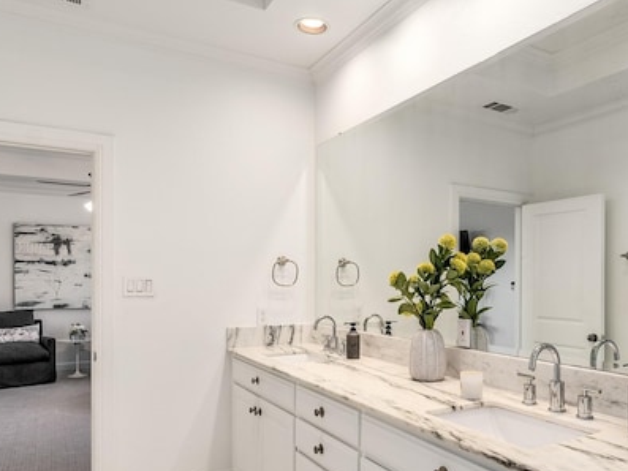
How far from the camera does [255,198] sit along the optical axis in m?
3.38

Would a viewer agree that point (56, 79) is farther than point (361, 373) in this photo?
Yes

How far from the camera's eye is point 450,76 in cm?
234

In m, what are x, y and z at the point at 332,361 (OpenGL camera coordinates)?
(0.11, -0.68, -2.80)

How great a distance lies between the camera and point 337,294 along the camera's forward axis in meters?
3.26

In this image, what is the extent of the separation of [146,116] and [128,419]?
1.69 metres

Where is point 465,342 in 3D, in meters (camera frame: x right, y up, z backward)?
(0.65, -0.46, -2.16)

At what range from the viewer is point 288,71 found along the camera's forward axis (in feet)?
11.6

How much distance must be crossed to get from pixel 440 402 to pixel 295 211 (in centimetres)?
196

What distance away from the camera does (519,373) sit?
1.85 m

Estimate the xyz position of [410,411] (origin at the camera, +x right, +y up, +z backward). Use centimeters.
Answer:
(31, -57, -162)

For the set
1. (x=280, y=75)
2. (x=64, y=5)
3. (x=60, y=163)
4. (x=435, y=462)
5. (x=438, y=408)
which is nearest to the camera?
(x=435, y=462)

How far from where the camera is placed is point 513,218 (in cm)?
199

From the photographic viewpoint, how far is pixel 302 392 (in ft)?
7.25

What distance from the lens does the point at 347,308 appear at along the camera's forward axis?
10.4 ft

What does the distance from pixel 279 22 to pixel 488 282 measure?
1.81 m

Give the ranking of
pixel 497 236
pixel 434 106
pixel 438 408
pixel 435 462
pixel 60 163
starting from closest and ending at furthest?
pixel 435 462 → pixel 438 408 → pixel 497 236 → pixel 434 106 → pixel 60 163

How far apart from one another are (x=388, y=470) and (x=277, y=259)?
1.93 metres

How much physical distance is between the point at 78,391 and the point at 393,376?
5169 millimetres

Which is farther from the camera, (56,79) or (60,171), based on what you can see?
(60,171)

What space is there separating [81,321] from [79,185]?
188 cm

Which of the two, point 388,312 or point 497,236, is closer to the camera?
point 497,236

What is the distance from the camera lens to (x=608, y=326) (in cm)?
157
